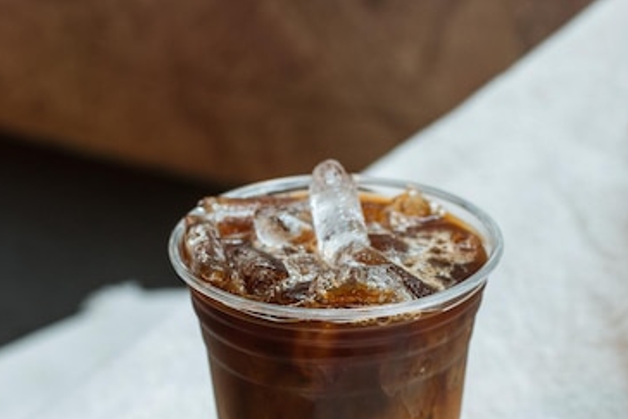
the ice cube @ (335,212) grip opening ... 0.015 meters
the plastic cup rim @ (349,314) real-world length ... 0.091 meters
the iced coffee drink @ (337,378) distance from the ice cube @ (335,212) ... 0.056 meters
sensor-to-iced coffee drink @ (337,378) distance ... 0.473 meters
